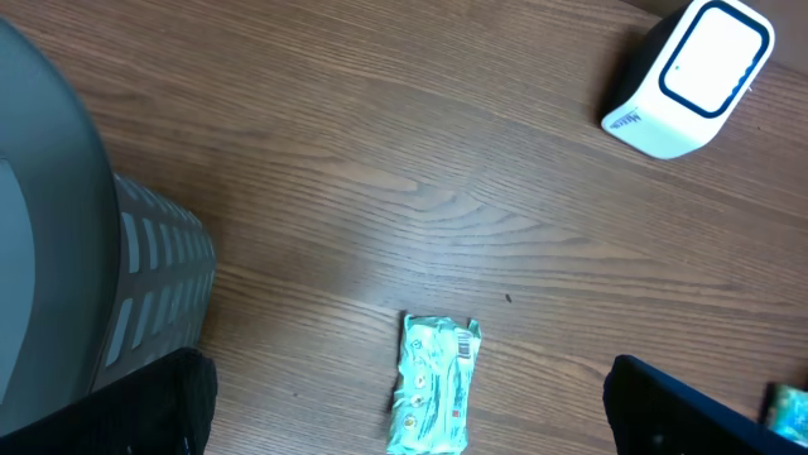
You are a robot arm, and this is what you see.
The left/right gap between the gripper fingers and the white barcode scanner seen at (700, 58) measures 0.26 m right.
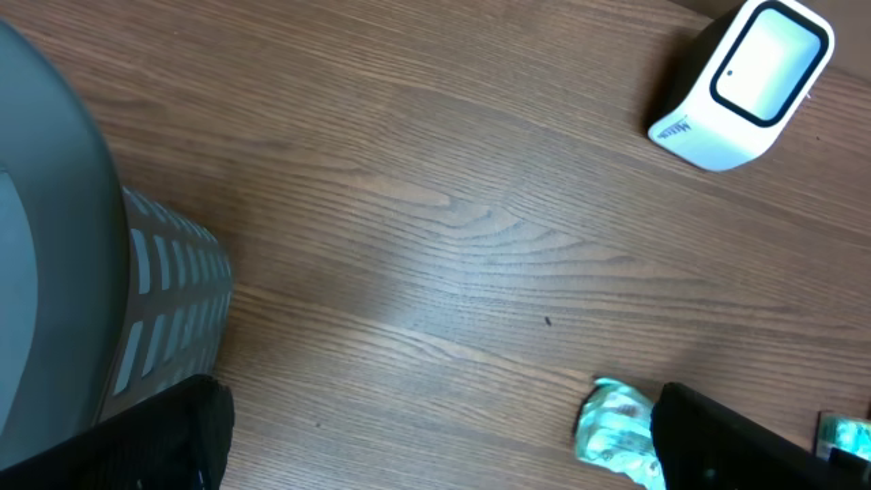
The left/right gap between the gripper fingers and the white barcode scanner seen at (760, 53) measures 0.26 m right.
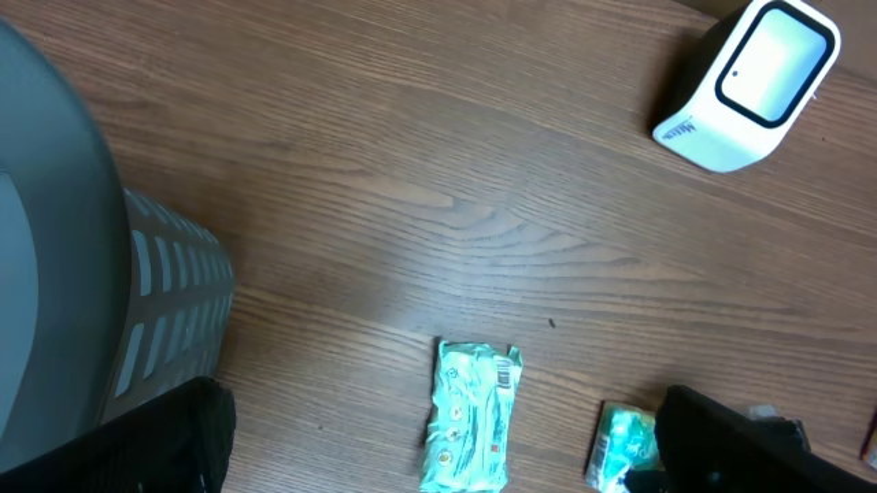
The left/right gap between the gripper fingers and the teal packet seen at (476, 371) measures 0.03 m right.
